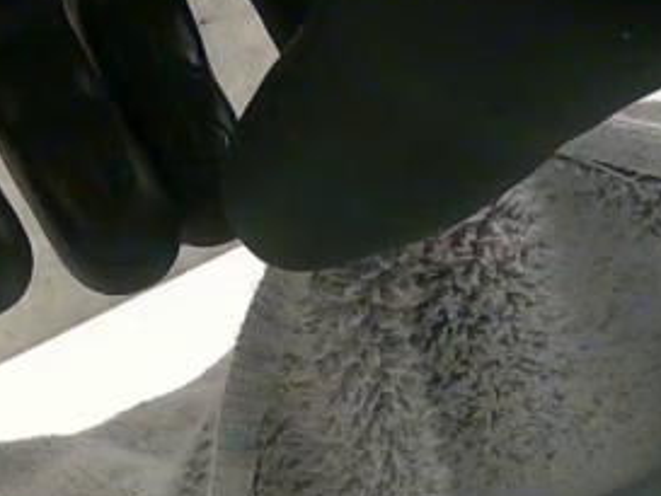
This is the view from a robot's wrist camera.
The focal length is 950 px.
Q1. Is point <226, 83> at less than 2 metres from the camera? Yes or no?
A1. yes

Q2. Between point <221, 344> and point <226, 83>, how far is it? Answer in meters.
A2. My estimate is 0.249 metres.

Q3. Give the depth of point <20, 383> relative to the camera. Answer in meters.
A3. Point <20, 383> sits about 0.606 metres away.

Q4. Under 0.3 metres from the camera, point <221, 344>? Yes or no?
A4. no

